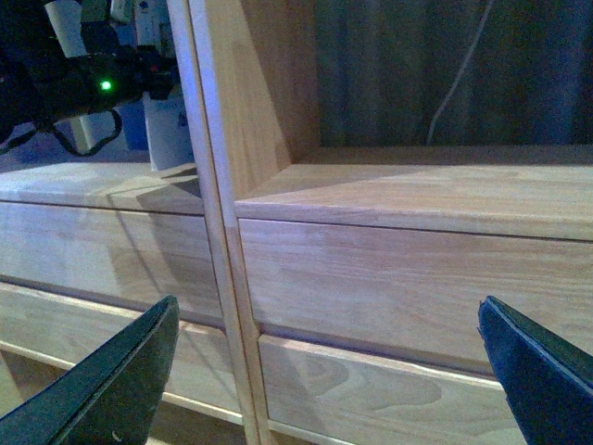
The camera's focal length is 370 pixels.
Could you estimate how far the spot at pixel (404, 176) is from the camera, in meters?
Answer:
about 0.422 m
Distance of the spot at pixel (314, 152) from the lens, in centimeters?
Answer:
about 60.5 cm
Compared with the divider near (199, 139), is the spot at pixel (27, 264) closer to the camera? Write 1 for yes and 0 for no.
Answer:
0
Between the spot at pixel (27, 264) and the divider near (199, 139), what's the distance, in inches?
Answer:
about 16.5 in
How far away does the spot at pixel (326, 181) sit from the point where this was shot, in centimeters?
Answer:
about 42.9 cm
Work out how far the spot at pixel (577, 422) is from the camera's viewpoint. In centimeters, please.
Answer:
about 6.9 cm
